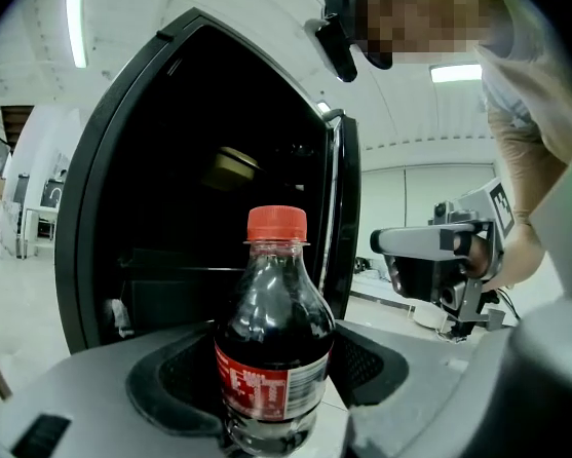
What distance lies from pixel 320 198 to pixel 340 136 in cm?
15.9

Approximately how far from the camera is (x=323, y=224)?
320mm

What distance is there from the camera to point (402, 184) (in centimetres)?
279.6

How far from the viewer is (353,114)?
2190mm

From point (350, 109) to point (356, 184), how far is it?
270.5 cm

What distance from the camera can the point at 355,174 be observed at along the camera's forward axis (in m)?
0.311

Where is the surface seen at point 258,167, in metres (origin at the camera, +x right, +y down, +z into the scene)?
(-0.065, -0.148, 0.360)

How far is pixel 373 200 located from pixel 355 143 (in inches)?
131.93

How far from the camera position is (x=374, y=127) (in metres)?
2.384

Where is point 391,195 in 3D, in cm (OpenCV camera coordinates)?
(218.7, -71.7, 290.9)

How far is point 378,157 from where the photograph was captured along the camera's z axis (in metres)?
3.004

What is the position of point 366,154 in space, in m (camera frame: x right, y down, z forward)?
(1.793, -1.680, 3.168)

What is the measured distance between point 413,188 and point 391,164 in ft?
2.143

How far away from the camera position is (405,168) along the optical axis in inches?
108.69

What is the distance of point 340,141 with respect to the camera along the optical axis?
32.6 centimetres

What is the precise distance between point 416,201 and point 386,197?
0.603 m

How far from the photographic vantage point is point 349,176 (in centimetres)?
31.5
